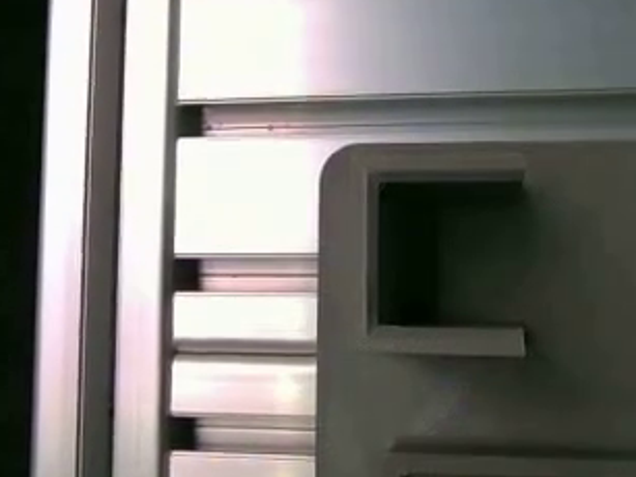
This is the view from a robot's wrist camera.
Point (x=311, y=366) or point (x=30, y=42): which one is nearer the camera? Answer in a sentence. Of the two, point (x=311, y=366) and point (x=30, y=42), the one nearest the camera is point (x=311, y=366).
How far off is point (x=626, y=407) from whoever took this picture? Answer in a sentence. From where the picture was taken, point (x=626, y=407) is about 7.4 inches away.
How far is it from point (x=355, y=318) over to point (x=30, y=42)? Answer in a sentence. In the real scene, point (x=355, y=318) and point (x=30, y=42) are separated by 45.0 inches, point to point.
